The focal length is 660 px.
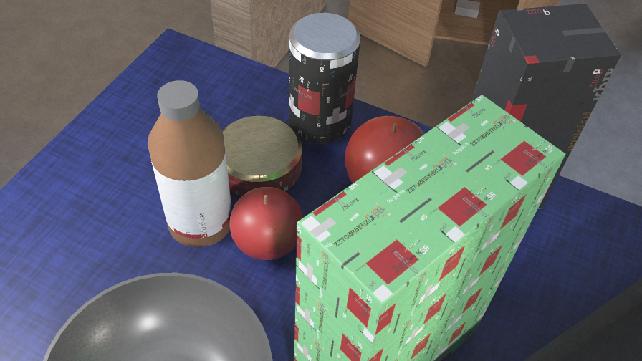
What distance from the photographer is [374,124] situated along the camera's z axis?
60.4 cm

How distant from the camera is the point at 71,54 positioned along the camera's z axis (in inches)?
75.64

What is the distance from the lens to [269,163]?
0.62 metres

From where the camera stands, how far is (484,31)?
6.721ft

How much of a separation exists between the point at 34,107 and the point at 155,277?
1440 millimetres

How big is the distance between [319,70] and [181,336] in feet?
0.86

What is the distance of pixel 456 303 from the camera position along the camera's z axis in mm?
427

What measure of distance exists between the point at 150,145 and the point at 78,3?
175.2 cm

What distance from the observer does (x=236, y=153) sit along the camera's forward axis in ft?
2.05

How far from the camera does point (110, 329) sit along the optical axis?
1.717 feet

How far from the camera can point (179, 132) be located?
1.633 feet

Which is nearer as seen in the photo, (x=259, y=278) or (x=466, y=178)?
(x=466, y=178)

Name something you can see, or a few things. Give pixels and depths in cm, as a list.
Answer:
- bottle [190,167]: 51.1 cm
- box [420,241]: 33.3 cm
- can [261,154]: 62.5 cm

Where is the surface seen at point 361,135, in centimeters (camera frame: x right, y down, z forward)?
(3.7, -4.1, 60.2)

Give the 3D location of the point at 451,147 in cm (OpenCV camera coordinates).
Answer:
(7.4, -1.9, 37.4)

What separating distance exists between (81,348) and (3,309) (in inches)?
3.83

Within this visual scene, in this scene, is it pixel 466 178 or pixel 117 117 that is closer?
pixel 466 178
